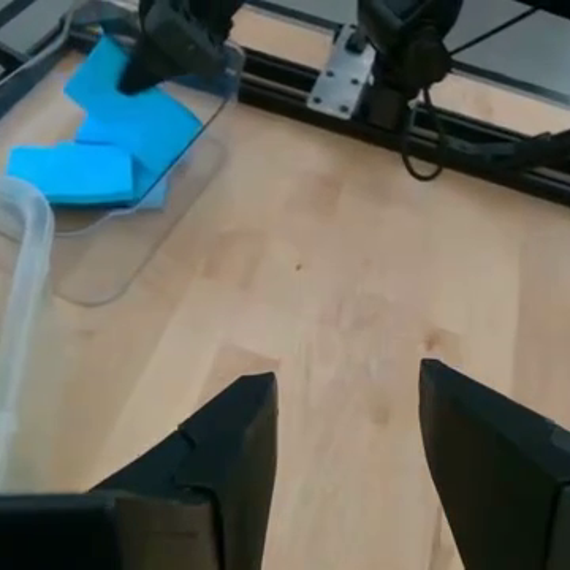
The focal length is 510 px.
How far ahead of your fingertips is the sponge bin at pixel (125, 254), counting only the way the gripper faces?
Around 33.1 cm to go.
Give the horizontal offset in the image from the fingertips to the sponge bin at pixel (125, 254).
For the sponge bin at pixel (125, 254): 15.8 cm left.
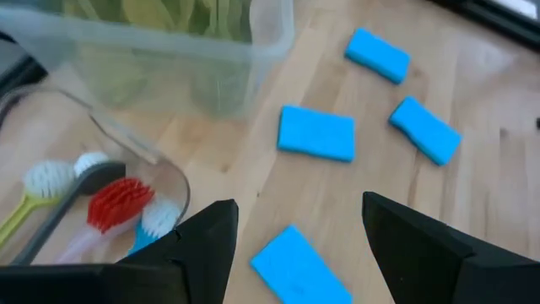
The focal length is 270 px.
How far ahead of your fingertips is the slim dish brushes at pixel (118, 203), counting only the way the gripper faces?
Around 11.5 cm to go.
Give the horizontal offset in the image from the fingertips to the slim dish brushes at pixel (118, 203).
For the slim dish brushes at pixel (118, 203): 14.7 cm left.
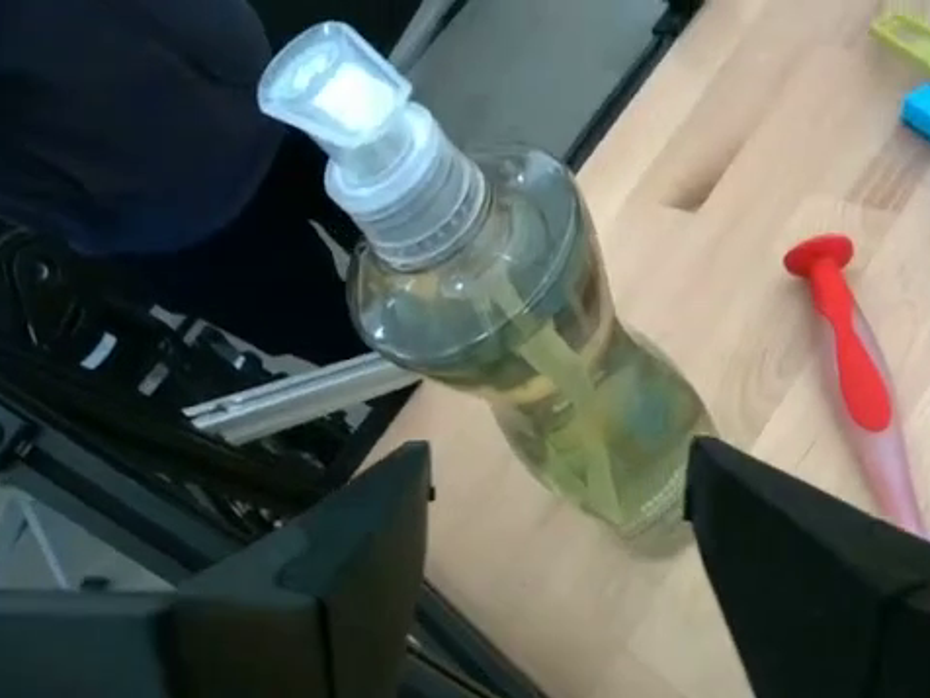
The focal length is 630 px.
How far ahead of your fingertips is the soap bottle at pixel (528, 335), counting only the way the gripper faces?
Around 3.8 cm to go.
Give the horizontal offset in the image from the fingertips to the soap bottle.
For the soap bottle: 0.3 cm left.
